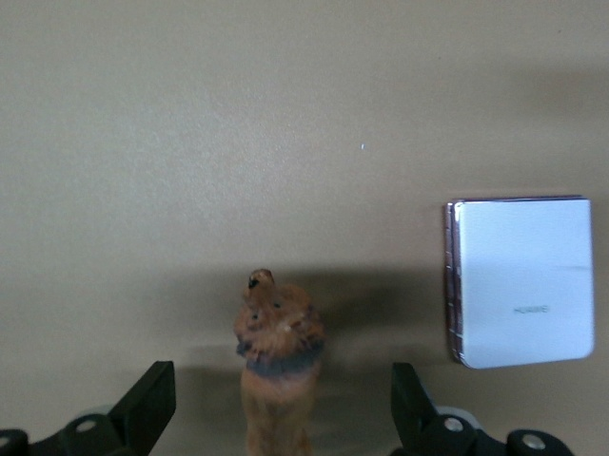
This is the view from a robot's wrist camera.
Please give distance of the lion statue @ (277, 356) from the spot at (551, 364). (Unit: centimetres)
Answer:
Approx. 16.7 centimetres.
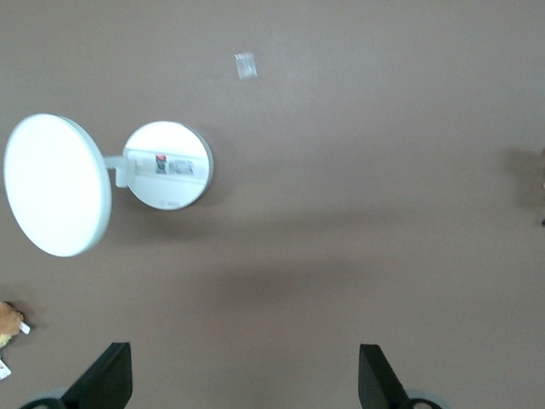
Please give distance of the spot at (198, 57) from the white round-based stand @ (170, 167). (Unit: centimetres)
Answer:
Approx. 15.3 centimetres.
